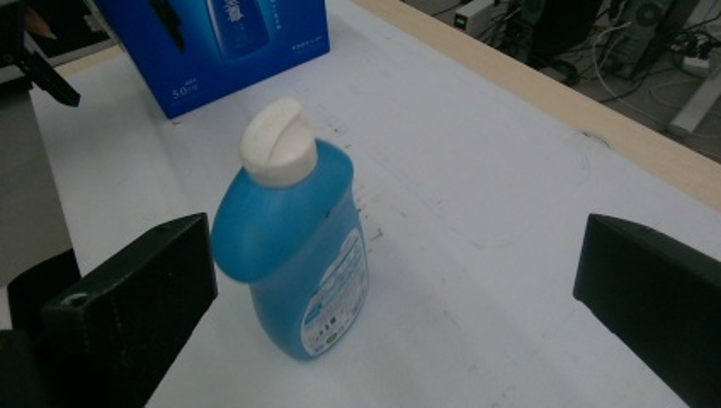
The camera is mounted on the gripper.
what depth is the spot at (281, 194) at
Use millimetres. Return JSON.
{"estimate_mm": 172}
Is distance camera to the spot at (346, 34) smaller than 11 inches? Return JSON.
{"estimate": false}
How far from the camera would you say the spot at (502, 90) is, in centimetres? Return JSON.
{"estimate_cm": 47.0}
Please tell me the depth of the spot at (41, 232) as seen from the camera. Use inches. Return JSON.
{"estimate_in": 47.7}
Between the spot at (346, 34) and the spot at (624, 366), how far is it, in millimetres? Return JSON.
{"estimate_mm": 537}
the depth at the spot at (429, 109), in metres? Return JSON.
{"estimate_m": 0.454}
